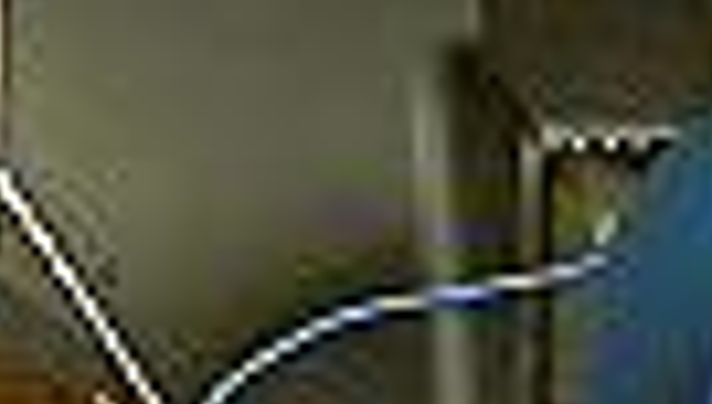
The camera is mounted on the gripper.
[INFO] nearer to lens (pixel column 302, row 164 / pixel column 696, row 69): pixel column 302, row 164
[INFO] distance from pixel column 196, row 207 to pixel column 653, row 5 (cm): 30.2
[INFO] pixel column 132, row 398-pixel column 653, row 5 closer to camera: pixel column 132, row 398
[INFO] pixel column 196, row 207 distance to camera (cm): 41.2
